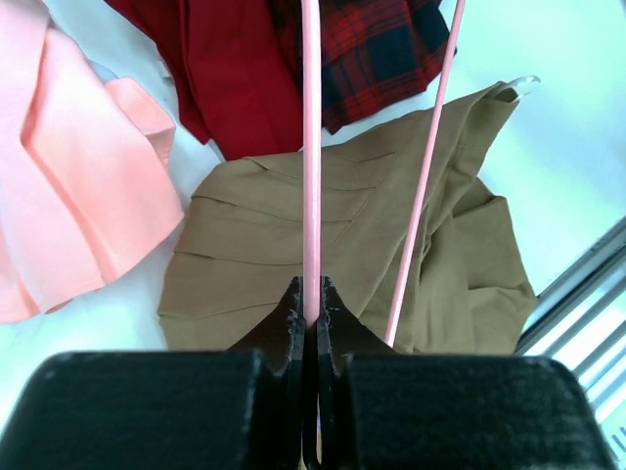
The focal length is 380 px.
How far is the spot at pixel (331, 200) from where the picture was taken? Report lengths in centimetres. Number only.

31.8

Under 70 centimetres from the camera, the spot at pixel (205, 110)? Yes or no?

Yes

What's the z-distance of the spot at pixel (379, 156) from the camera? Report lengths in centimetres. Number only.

32.6

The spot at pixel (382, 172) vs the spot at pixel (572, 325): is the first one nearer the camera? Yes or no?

Yes

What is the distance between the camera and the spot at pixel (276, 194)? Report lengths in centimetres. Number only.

33.9

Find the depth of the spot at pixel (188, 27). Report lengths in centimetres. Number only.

28.0

